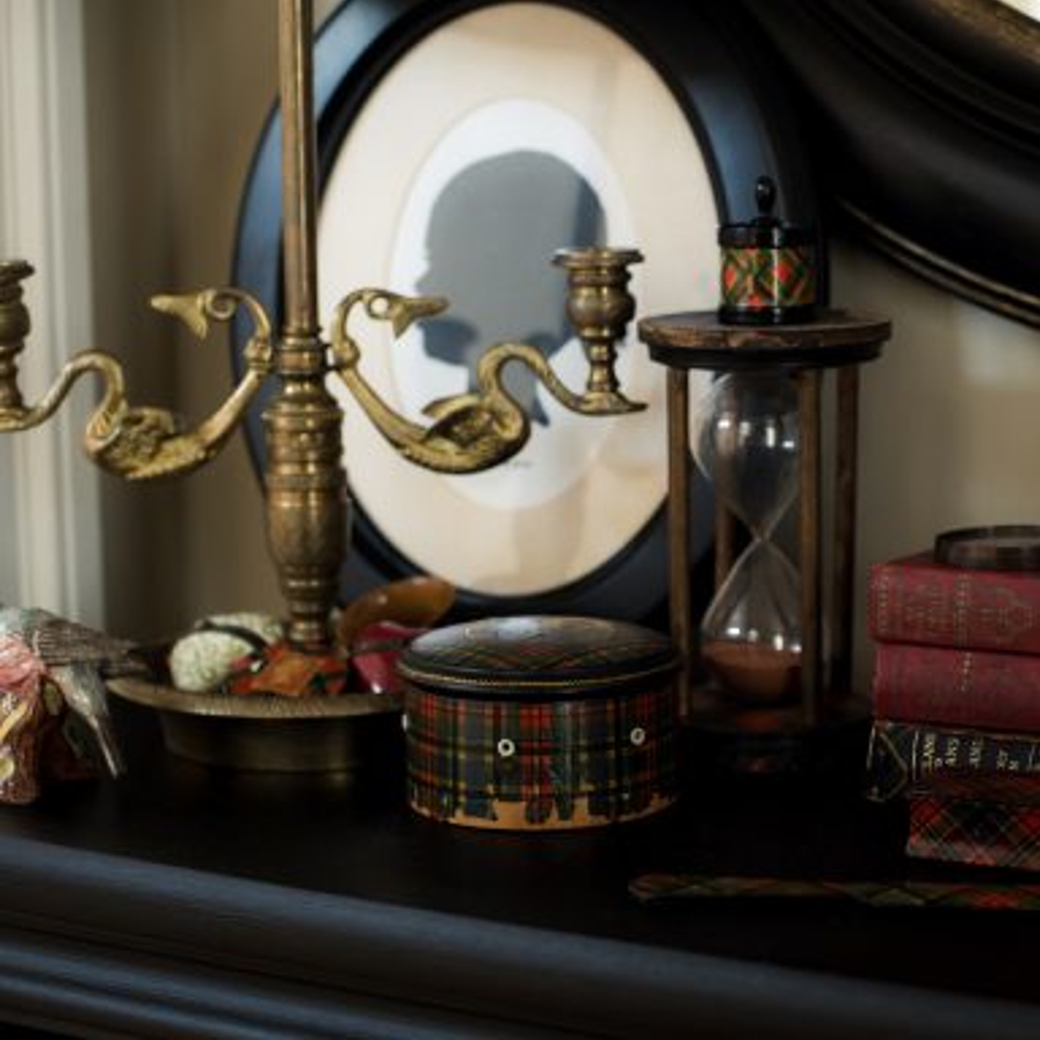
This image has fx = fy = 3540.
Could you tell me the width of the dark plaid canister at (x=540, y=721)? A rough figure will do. About 0.1 meters, judging by the image.
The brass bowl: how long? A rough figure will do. 0.1 meters end to end.
